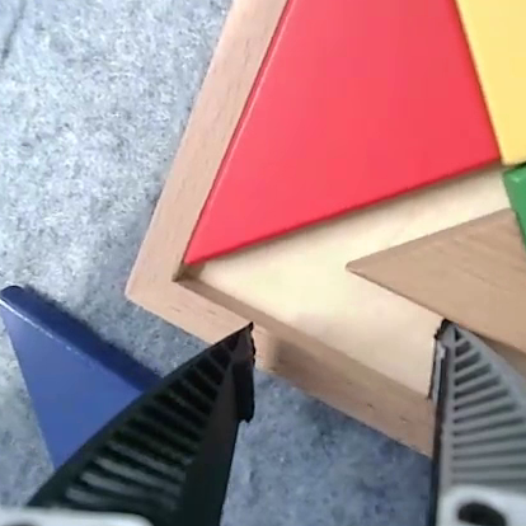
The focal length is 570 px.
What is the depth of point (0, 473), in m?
0.164
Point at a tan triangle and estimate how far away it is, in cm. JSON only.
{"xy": [470, 283], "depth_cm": 11.5}
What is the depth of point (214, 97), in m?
0.117
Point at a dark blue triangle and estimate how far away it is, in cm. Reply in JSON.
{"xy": [71, 367], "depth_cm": 13.9}
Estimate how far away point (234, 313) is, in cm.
12.8
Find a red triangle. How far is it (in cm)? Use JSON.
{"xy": [356, 97], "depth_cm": 11.1}
